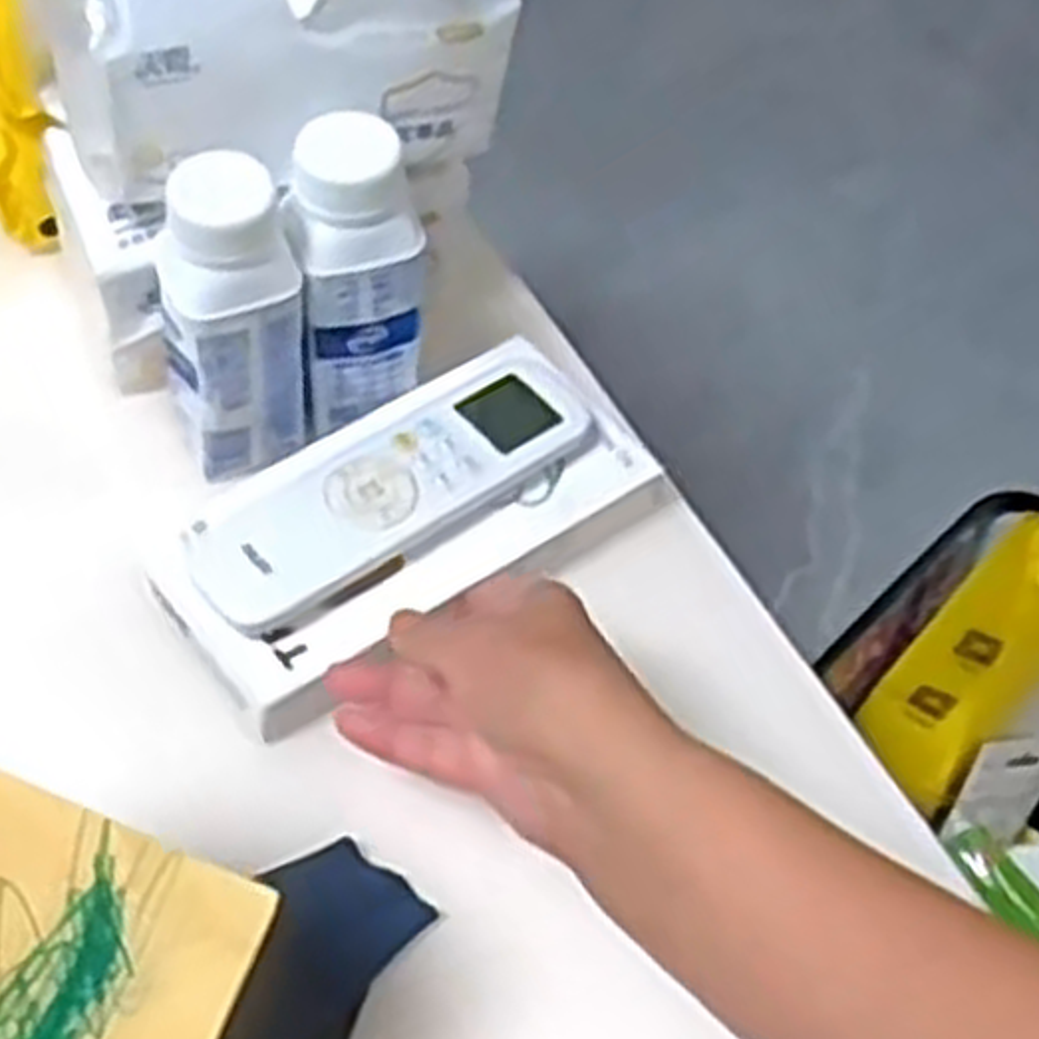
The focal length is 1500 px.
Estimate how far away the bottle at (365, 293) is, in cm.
57.7
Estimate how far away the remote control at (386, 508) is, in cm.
57.4
